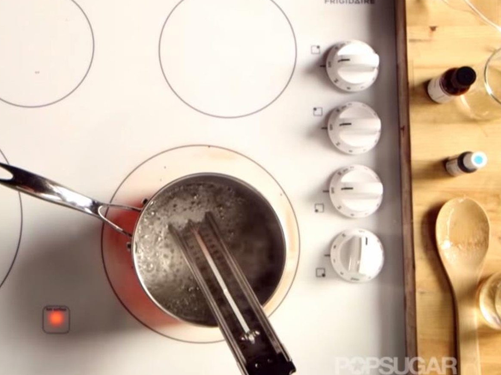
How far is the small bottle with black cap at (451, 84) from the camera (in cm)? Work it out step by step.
Edge pixels: (428, 95), (475, 71)
Real span ≈ 5.2 cm
Span in pixels = √((475 − 428)² + (95 − 71)²) = 53 px
Focal length ≈ 540 px
Distance = focal length × real span ÷ span in pixels = 540 × 5.2 ÷ 53 = 53.0 cm
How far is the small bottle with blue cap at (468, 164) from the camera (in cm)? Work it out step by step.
Edge pixels: (445, 168), (487, 157)
Real span ≈ 4.2 cm
Span in pixels = √((487 − 445)² + (168 − 157)²) = 43 px
Distance = focal length × real span ÷ span in pixels = 540 × 4.2 ÷ 43 = 52.7 cm
